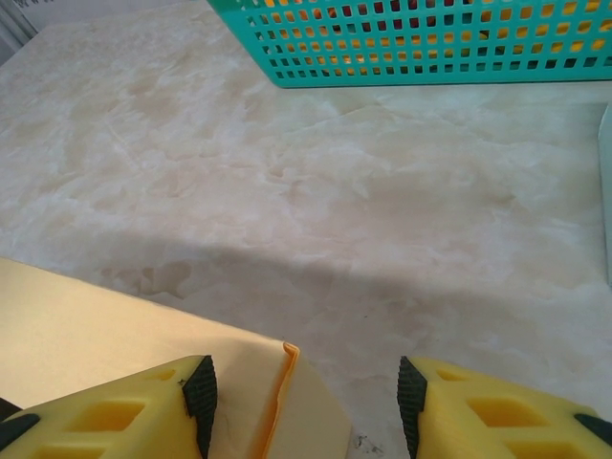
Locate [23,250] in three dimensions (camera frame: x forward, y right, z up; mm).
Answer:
(311, -236, -14)

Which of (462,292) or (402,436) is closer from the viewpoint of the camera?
(402,436)

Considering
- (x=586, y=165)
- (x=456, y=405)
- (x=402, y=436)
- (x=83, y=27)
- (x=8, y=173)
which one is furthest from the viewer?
(x=83, y=27)

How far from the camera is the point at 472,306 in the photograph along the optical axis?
18.9 centimetres

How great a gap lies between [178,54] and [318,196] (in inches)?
12.22

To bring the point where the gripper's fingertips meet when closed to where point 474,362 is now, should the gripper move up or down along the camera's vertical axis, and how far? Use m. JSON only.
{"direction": "down", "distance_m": 0.025}

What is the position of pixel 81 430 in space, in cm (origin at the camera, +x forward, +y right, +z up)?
(6.2, -3.7, -3.3)

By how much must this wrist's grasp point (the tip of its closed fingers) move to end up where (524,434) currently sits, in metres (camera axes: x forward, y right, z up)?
(-0.036, 0.033, 0.004)

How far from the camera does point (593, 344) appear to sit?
16.6cm

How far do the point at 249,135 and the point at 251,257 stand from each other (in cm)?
12.4

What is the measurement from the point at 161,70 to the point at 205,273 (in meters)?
0.30

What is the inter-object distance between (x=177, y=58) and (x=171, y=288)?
31.6cm

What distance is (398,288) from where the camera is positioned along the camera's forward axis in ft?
0.67

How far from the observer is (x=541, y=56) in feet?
0.79

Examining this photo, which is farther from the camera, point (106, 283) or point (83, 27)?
point (83, 27)

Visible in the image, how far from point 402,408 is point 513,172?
7.41 inches

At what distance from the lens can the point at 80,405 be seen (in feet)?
0.22

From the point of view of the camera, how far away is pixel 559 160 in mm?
224

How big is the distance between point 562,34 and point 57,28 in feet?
2.42

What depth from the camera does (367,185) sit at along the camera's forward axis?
25.3cm

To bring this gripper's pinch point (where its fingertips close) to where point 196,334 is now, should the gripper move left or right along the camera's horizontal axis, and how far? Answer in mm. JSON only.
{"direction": "left", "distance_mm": 31}

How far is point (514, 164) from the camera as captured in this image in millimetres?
231

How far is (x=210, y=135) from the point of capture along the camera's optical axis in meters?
0.33

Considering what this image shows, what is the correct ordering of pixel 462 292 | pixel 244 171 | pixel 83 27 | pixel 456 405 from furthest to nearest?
pixel 83 27, pixel 244 171, pixel 462 292, pixel 456 405

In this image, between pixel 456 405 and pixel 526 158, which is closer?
pixel 456 405

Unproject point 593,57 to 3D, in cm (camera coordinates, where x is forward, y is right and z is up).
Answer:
(23.9, 18.4, 11.3)

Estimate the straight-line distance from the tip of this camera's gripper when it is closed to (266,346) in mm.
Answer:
13
